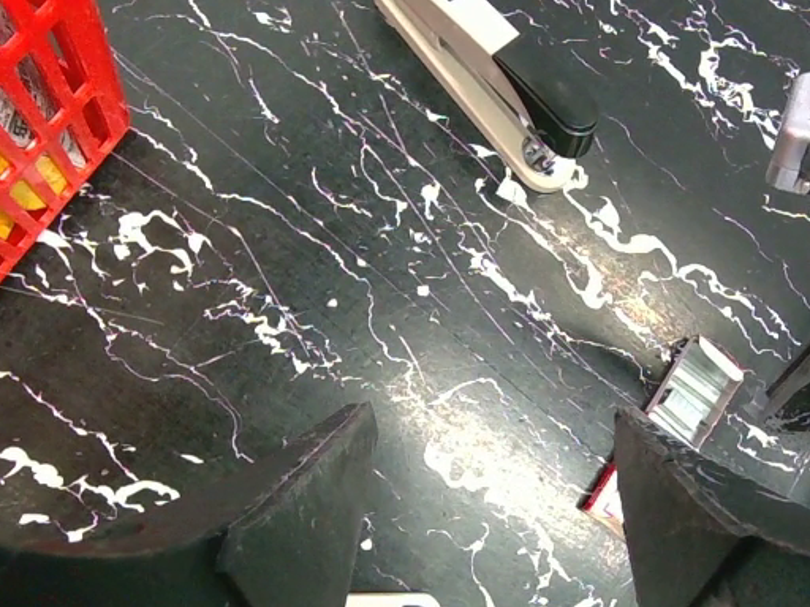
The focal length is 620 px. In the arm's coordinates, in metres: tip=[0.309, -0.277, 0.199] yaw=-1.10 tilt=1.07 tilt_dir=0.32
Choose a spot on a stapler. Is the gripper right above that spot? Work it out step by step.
Stapler: pixel (489, 51)
Going straight down, the gripper lands at: (400, 438)
Gap right in the image ≈ 0.030 m
Gap up in the image ≈ 0.194 m
Image right, in the arm's axes = (cos(yaw), sin(yaw)) = (cos(-1.10), sin(-1.10)) = (0.454, -0.891)
Image up, in the arm's axes = (-sin(yaw), cos(yaw)) = (0.891, 0.454)
Move = gap right × image right + gap up × image up = 0.030 × (0.454, -0.891) + 0.194 × (0.891, 0.454) = (0.186, 0.061) m
Target = tip + move = (0.309, -0.277) + (0.186, 0.061) = (0.495, -0.216) m
Distance to move = √(0.186² + 0.061²) = 0.196 m
Lined up (within 0.02 m)? 0.196 ≥ 0.02, so no
